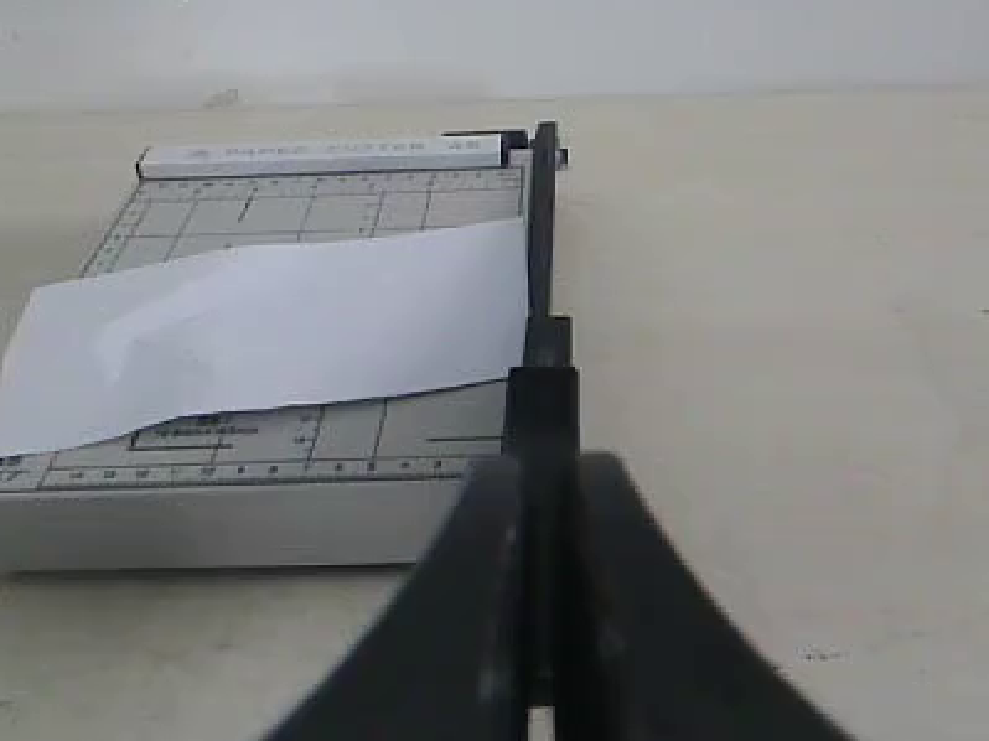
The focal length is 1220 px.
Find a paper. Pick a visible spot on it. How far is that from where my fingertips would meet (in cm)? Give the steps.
Where the fingertips would meet: at (546, 541), depth ~ 12.0 cm
Paper: at (360, 318), depth ~ 43.9 cm
Ahead = object depth - fingertip depth = 43.9 - 12.0 = 31.9 cm
Right of the fingertips ~ -6.8 cm
Down from the fingertips ~ 0.5 cm
Distance = sqrt(ahead**2 + right**2 + down**2) = sqrt(31.9**2 + (-6.8)**2 + 0.5**2) = 32.6 cm
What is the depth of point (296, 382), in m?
0.41
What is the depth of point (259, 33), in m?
0.69
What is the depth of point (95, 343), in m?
0.44
